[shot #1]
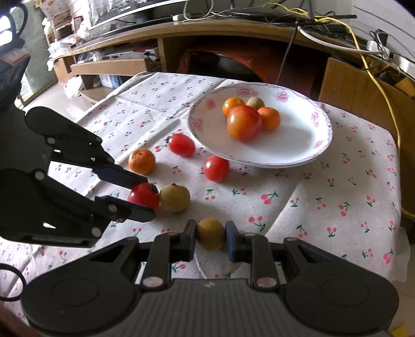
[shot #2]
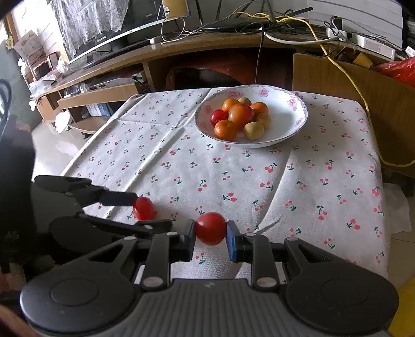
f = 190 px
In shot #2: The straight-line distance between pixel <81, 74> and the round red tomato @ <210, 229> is 82.6 cm.
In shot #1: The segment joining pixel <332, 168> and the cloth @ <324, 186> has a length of 3.4 cm.
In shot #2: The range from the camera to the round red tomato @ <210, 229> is 13.5 cm.
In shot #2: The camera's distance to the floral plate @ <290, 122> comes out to 27.7 cm.
